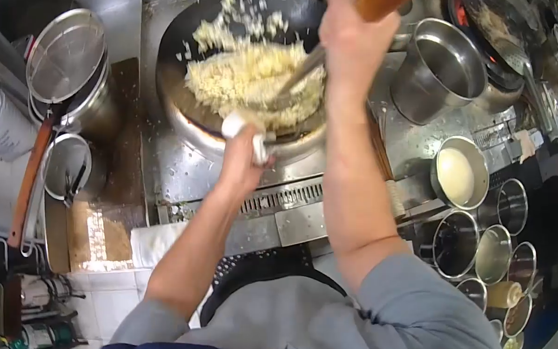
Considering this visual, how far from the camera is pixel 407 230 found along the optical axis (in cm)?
67.7

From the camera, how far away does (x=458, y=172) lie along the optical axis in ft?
2.053

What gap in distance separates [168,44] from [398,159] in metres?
0.639

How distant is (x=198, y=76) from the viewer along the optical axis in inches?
21.64

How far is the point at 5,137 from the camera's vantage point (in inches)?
40.70

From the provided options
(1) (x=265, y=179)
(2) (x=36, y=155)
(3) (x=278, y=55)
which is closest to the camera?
(2) (x=36, y=155)

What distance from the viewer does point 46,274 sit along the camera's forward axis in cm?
107.2

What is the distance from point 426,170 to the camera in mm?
721

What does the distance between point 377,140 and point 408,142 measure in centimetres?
11.9

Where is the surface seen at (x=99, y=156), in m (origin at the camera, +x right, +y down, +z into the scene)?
(-0.451, -0.034, 0.622)

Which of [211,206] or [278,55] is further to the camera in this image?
[278,55]

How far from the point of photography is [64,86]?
18.43 inches

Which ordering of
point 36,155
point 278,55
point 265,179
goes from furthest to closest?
point 265,179
point 278,55
point 36,155

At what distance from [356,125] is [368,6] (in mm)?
124

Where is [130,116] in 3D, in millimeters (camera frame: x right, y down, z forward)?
(-379, -143, 653)

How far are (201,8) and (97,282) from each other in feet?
4.365

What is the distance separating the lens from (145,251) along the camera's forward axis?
578 millimetres

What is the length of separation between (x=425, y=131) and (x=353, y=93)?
0.588 metres

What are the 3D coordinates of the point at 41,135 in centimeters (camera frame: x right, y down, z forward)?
(-46.8, -6.3, 41.7)

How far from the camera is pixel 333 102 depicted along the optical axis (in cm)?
27.7

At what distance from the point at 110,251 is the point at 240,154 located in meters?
0.440

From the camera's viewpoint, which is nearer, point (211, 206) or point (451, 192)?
point (211, 206)
